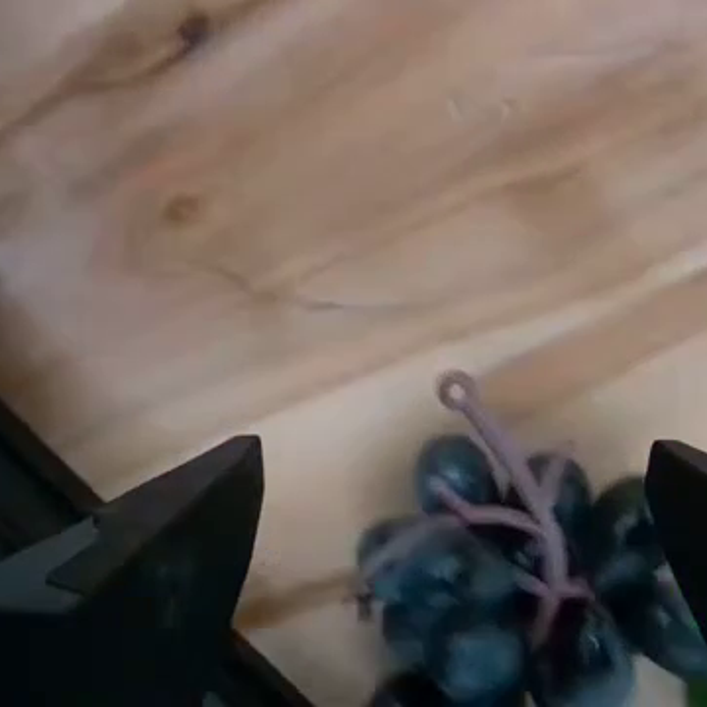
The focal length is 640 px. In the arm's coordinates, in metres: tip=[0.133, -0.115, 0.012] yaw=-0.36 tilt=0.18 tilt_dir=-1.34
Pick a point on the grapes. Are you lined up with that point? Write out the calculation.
Grapes: at (499, 566)
Going straight down, the gripper lands at: (445, 384)
Gap right in the picture ≈ 0.007 m
Gap up in the picture ≈ -0.023 m
Picture right, in the arm's axes = (cos(yaw), sin(yaw)) = (cos(-0.36), sin(-0.36)) = (0.936, -0.352)
Picture up, in the arm's axes = (-sin(yaw), cos(yaw)) = (0.352, 0.936)
Move = gap right × picture right + gap up × picture up = 0.007 × (0.936, -0.352) + (-0.023) × (0.352, 0.936) = (-0.002, -0.024) m
Goal = tip + move = (0.133, -0.115) + (-0.002, -0.024) = (0.131, -0.139) m
Distance to move = √((-0.002)² + (-0.024)²) = 0.024 m
Lined up (within 0.02 m)? 0.024 ≥ 0.02, so no
